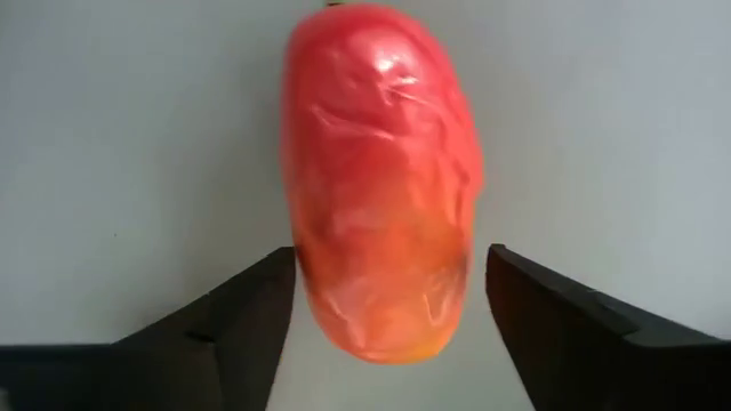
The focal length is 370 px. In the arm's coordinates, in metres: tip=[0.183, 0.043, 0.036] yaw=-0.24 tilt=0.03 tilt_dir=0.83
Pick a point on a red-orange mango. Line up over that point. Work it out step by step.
Red-orange mango: pixel (383, 183)
Spot straight below the gripper: (399, 265)
Offset right in the image: about -0.005 m
Offset up in the image: about 0.026 m
Image right, in the arm's axes = (cos(yaw), sin(yaw)) = (cos(-0.24), sin(-0.24)) = (0.971, -0.238)
Image up, in the arm's axes = (-sin(yaw), cos(yaw)) = (0.238, 0.971)
Move = offset right * image right + offset up * image up = -0.005 * (0.971, -0.238) + 0.026 * (0.238, 0.971) = (0.001, 0.026) m
Goal = tip + move = (0.183, 0.043) + (0.001, 0.026) = (0.184, 0.069) m
Length of the move = sqrt(0.001^2 + 0.026^2) = 0.026 m
Lined up before the move (within 0.02 m)? 0.026 >= 0.02, so no
